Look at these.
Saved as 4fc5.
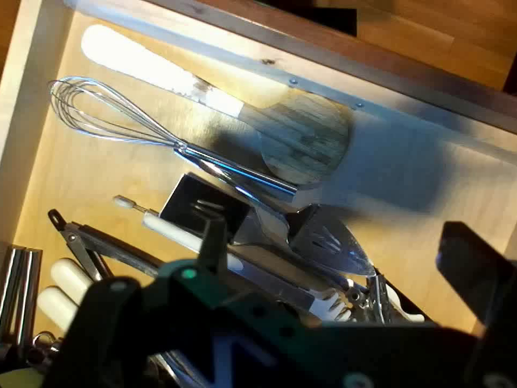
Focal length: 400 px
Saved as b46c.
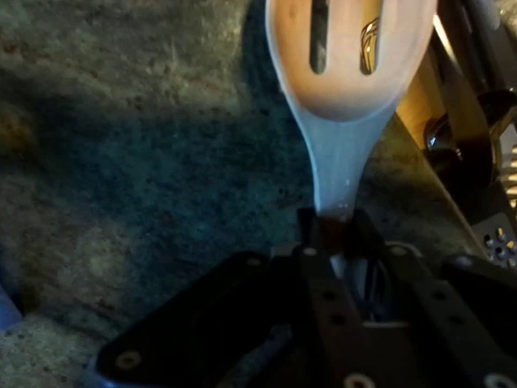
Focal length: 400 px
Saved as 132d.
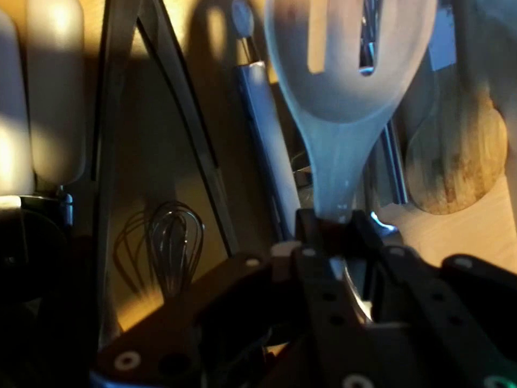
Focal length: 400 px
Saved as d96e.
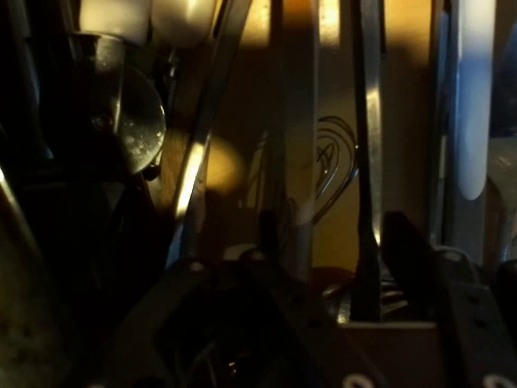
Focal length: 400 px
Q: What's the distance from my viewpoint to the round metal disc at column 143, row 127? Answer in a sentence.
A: Along the camera's viewing axis, the round metal disc at column 143, row 127 is 19.6 cm out.
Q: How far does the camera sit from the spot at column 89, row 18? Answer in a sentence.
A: The spot at column 89, row 18 lies at roughly 18.0 cm from the camera.
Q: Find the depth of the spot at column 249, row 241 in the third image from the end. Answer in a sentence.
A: The photo places the spot at column 249, row 241 in the third image from the end at a depth of 20.4 cm.
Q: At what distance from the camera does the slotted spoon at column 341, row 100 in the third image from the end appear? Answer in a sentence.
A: As far as I can tell, the slotted spoon at column 341, row 100 in the third image from the end is 15.8 cm from the camera.
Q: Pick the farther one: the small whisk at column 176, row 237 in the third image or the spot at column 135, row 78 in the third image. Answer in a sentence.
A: Of the small whisk at column 176, row 237 in the third image and the spot at column 135, row 78 in the third image, the one sitting further away is the small whisk at column 176, row 237 in the third image.
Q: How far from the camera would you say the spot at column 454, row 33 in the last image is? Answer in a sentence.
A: The spot at column 454, row 33 in the last image appears at a camera distance of 17.9 cm.
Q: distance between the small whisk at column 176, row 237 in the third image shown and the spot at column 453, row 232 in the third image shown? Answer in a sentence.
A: A straight line from the small whisk at column 176, row 237 in the third image shown to the spot at column 453, row 232 in the third image shown would be 25.1 cm long.
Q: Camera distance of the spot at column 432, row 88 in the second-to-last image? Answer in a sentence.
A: As far as I can tell, the spot at column 432, row 88 in the second-to-last image is 31.0 cm from the camera.
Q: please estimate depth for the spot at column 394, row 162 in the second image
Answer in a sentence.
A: The spot at column 394, row 162 in the second image lies at roughly 20.2 cm from the camera.
